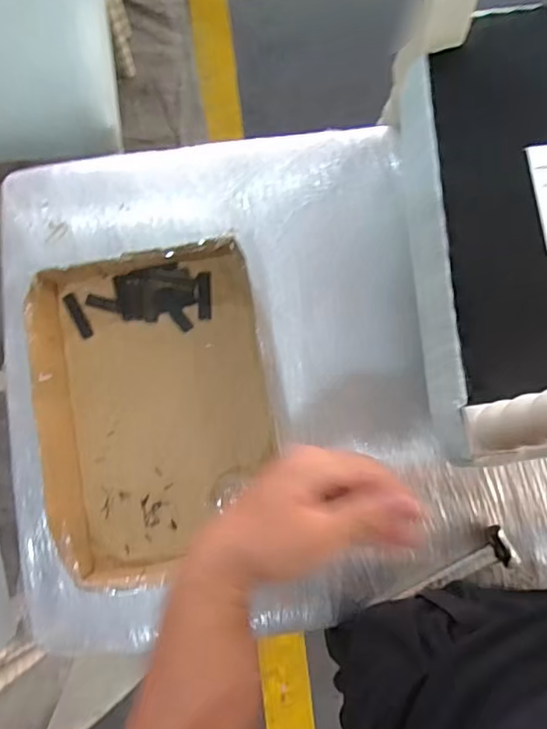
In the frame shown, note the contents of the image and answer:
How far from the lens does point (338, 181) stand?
67.0 cm

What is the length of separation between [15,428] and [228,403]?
0.26m

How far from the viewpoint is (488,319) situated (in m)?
0.51

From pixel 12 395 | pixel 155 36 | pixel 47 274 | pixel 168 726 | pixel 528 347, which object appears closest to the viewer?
pixel 168 726

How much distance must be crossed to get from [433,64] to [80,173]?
42.6cm

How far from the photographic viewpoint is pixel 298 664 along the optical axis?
50.07 inches

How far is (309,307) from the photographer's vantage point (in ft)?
2.09

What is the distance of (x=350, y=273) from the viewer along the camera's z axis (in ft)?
2.12

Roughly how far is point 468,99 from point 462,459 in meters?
0.37

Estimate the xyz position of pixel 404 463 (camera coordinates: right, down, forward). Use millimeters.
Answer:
(153, 116, 617)

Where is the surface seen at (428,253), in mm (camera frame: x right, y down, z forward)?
(161, -115, 551)

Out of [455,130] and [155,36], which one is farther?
[155,36]

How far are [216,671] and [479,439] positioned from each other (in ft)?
0.94

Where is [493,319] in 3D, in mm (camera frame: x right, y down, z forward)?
(213, -43, 512)

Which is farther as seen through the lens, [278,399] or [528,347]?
[278,399]

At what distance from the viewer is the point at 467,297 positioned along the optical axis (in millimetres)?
513

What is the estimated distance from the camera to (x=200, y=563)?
32.5 cm

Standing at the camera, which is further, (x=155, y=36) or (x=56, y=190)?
(x=155, y=36)

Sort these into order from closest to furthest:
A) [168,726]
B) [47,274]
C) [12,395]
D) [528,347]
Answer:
[168,726], [528,347], [47,274], [12,395]

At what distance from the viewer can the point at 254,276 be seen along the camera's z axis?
636mm

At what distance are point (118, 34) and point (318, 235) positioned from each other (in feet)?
3.32

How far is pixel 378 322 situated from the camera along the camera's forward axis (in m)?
0.63

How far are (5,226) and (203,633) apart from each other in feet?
1.82
